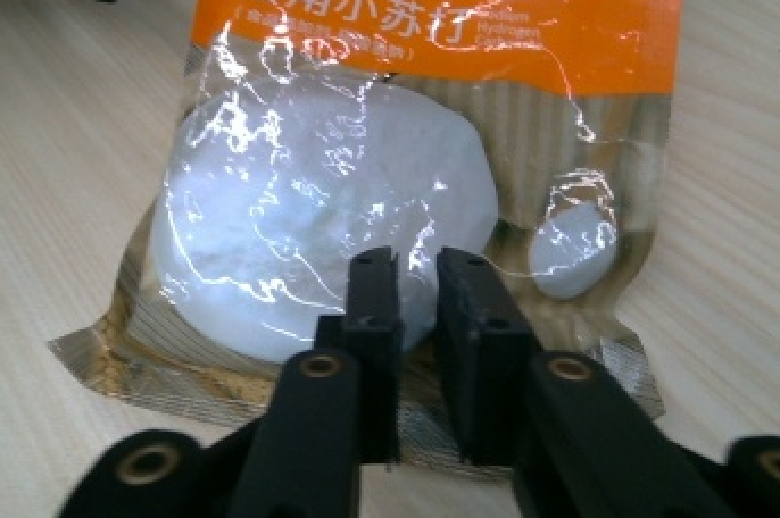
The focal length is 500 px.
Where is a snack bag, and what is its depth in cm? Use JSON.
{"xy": [421, 117], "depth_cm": 13.7}
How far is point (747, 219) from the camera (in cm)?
14.7
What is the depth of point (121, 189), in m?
0.17
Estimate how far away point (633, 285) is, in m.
0.14
